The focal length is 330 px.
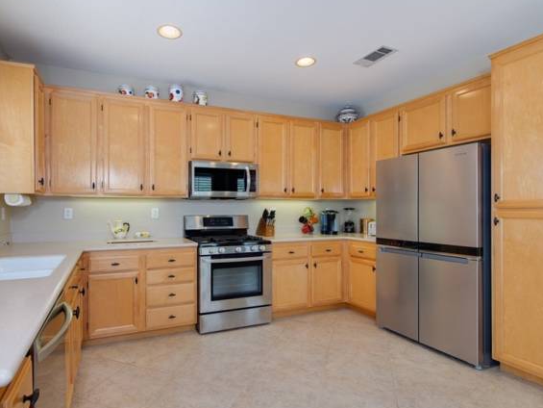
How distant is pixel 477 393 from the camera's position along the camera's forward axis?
7.34 feet

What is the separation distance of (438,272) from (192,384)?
7.01ft

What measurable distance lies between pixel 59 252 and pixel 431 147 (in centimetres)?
338

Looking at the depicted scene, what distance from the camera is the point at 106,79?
3311 millimetres

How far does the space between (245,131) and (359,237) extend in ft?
5.99

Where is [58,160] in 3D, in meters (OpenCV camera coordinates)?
(-1.94, -0.39, 2.84)

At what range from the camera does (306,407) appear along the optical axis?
2.01 metres

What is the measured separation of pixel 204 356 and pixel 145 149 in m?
2.01

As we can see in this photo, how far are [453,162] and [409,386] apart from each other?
172 cm

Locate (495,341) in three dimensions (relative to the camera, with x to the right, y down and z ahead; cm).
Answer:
(164, 102, 253)

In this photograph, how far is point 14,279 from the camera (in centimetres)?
145

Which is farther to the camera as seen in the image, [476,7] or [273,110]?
[273,110]

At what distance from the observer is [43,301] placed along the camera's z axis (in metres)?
1.11

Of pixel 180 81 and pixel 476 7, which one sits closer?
pixel 476 7

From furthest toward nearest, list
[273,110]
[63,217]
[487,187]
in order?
1. [273,110]
2. [63,217]
3. [487,187]

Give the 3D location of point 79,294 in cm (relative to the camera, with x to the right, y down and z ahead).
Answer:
(-140, 66, 224)

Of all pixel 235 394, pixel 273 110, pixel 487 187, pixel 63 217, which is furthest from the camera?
pixel 273 110

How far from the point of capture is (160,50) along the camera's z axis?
286 cm

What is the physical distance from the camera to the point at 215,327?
3.13 meters

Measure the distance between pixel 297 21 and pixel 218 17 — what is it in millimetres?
587

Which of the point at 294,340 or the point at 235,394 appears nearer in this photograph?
the point at 235,394

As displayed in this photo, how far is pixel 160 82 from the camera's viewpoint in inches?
138

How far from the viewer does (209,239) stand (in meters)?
3.40
